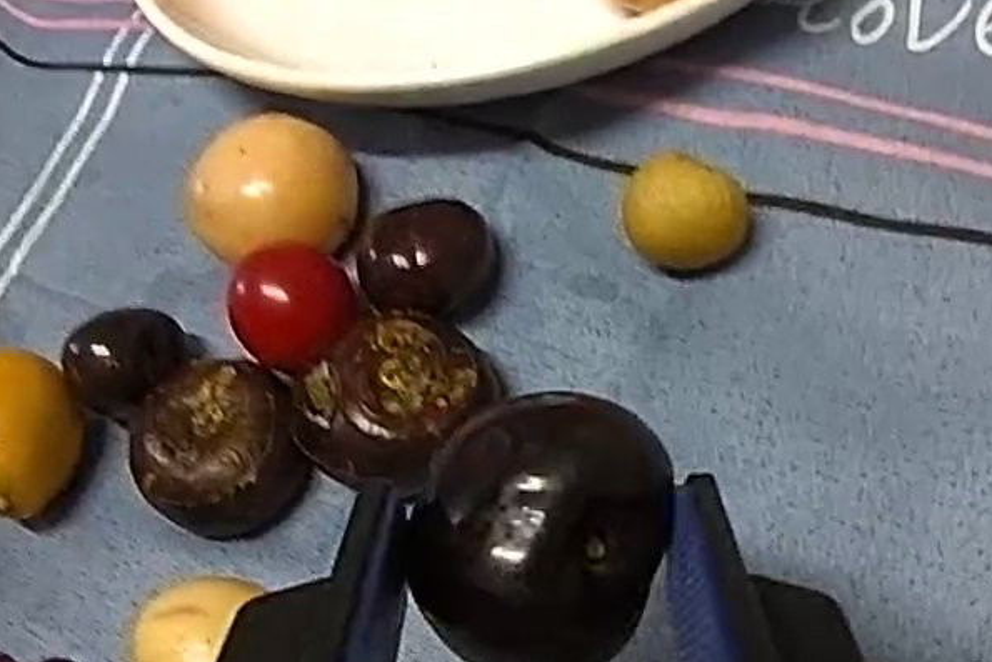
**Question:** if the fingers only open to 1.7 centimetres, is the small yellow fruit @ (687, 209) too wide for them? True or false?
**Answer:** true

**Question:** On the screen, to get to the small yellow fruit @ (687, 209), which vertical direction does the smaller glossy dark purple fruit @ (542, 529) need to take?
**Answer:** up

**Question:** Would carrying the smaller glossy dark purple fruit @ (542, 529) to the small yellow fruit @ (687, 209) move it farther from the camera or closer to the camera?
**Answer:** farther

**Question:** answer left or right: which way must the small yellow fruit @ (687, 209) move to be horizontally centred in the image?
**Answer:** left

